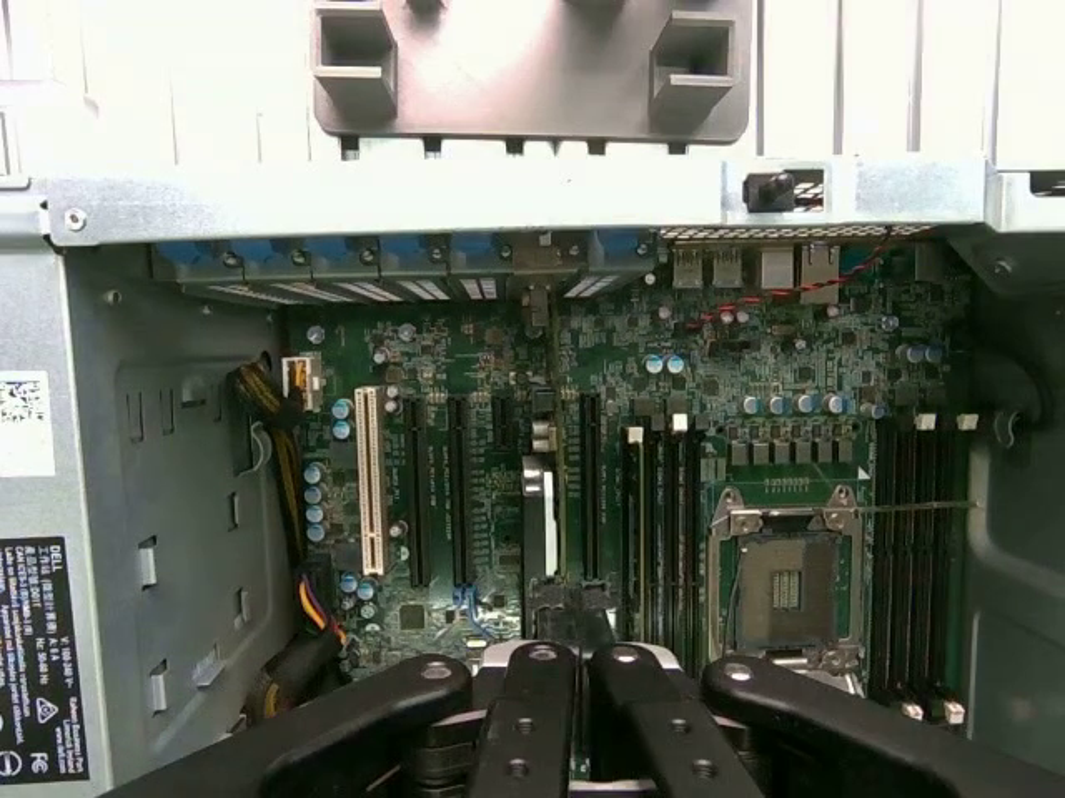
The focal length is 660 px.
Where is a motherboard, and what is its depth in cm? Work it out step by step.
Position in the image: (644, 461)
Endpoints: (303, 471), (962, 471)
Span in the image = 962 - 303 = 659 px
Physical span ≈ 31.6 cm
Depth = focal length · physical span / span in the image = 660 · 31.6 / 659 = 31.6 cm
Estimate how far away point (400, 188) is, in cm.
15.2
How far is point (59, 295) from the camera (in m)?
0.15
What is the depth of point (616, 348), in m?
0.31
